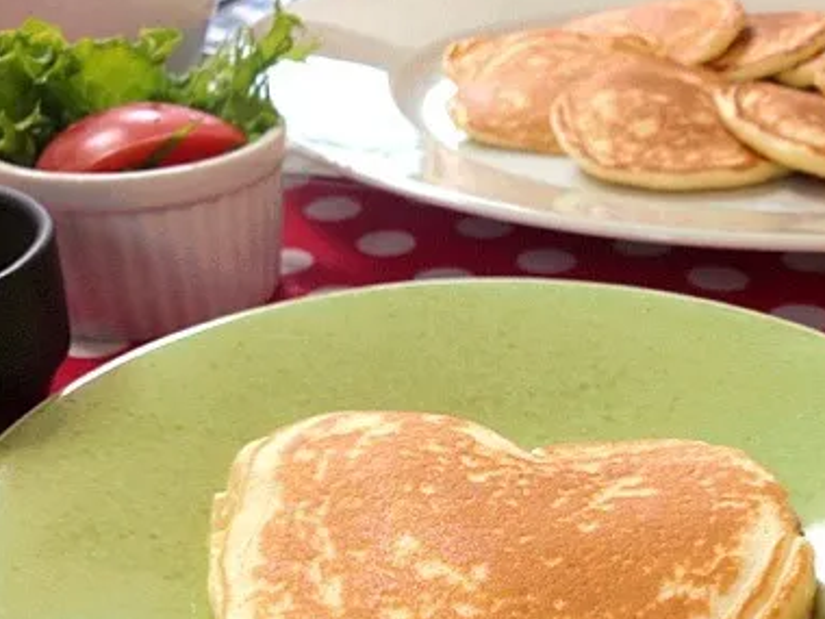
Longest visible extent of the red object in background near x=140, y=140? Answer in millimeters.
Answer:
around 56 millimetres
Can you measure the small white bowl near x=159, y=237 to the stack of small pancakes near x=739, y=96? Answer in millimeters.
Answer:
around 198 millimetres
In the actual world, the salad greens near x=111, y=79 is how far from the red object in background near x=140, y=140? Answer in millimeters.
Answer:
around 44 millimetres
